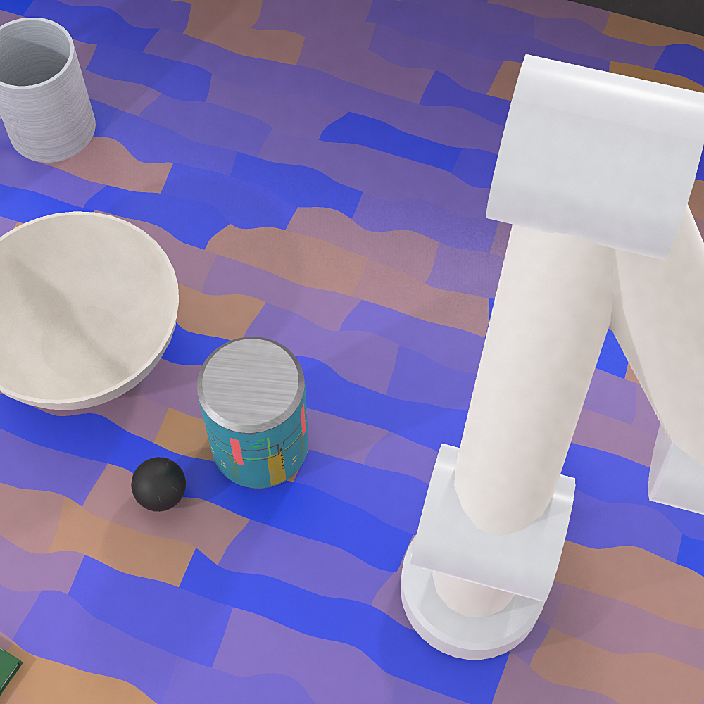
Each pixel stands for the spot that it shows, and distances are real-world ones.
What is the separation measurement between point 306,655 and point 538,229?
414 mm

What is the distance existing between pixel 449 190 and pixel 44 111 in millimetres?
344

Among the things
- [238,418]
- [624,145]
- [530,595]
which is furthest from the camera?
[238,418]

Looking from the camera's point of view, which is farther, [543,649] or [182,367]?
[182,367]

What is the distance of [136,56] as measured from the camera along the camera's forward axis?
110.3 cm

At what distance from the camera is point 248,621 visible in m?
0.86

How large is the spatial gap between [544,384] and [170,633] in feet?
1.23

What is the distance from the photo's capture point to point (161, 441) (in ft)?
3.03

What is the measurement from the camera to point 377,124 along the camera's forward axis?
1.07 metres

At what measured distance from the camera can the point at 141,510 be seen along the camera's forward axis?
2.949ft

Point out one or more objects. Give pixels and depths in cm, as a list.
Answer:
- bowl (82,309): 97.4 cm
- ball (158,484): 86.8 cm

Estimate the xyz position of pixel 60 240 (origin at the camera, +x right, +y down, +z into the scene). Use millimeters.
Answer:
(-231, -89, 960)

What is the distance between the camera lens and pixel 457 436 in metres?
0.93

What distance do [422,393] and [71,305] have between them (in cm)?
29.2

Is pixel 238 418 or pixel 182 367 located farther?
pixel 182 367

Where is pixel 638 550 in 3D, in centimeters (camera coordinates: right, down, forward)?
(21.0, 14.5, 88.7)

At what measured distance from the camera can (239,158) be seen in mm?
1050

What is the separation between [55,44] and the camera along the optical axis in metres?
1.02
